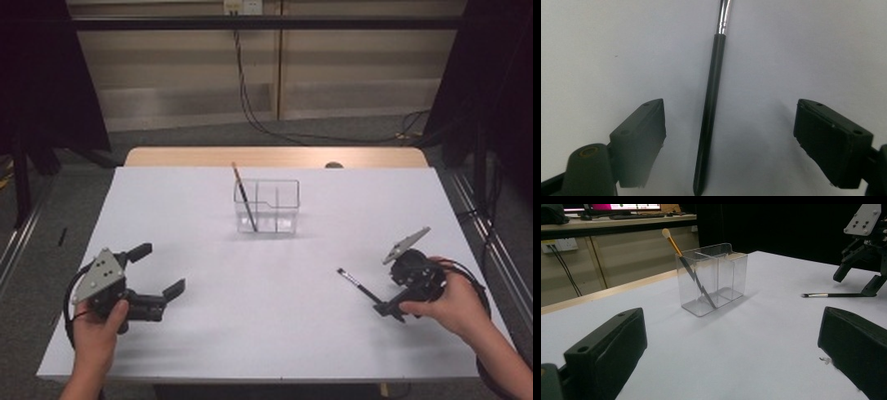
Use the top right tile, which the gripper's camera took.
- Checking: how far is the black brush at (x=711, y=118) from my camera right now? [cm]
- ~11.3 cm.
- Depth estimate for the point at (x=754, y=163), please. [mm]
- ~114 mm.
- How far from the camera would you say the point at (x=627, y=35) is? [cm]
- ~12.6 cm.
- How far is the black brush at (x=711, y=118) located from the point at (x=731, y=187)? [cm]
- ~4.6 cm.
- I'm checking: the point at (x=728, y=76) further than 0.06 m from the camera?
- Yes.
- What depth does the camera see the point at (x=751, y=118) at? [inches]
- ~4.6 in.
